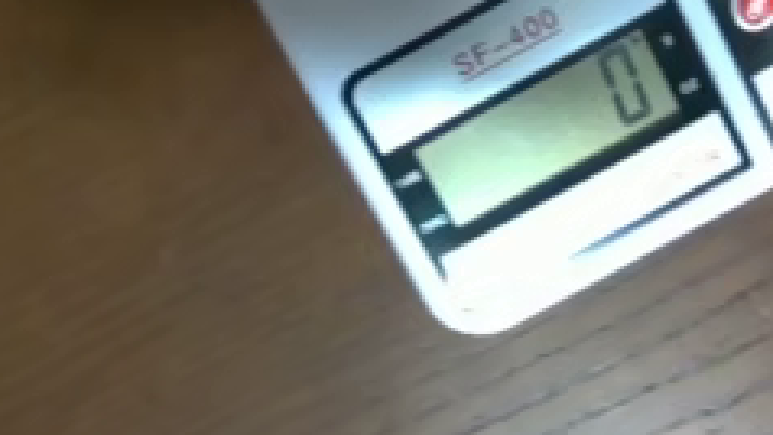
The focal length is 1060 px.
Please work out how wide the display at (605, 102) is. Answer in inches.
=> I'd say 0.7in.
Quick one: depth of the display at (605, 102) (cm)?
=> Estimated at 21.3cm.
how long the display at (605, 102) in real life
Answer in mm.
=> Maybe 51mm.
